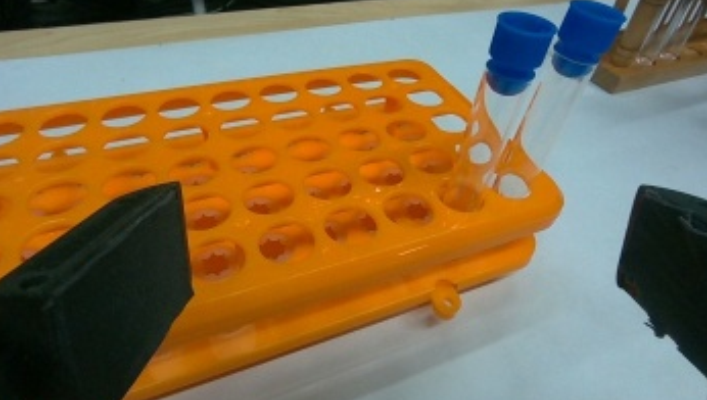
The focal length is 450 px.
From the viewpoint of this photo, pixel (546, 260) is 21.0 cm away.
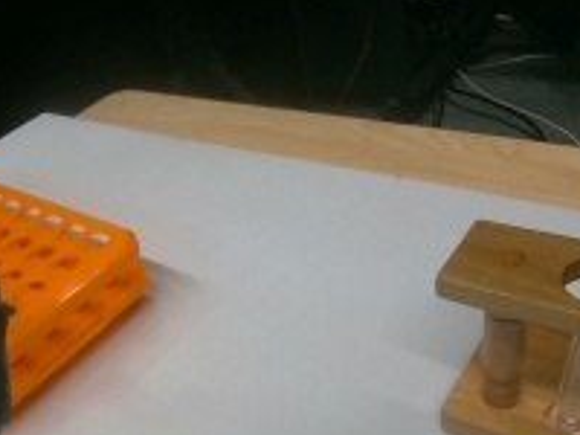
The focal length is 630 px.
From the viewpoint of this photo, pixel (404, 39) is 160.2 cm away.
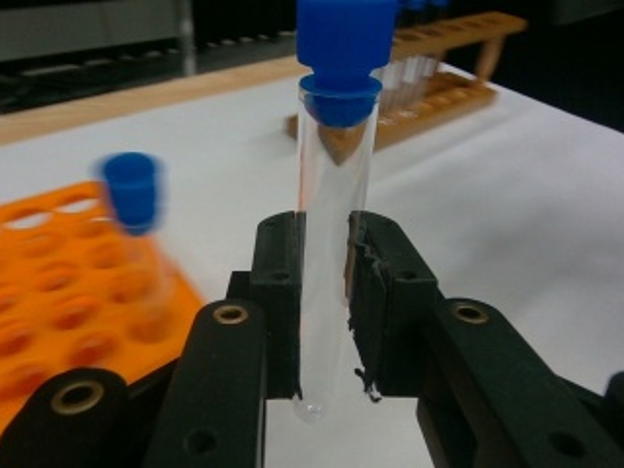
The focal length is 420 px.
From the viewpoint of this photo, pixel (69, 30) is 141.9 cm away.
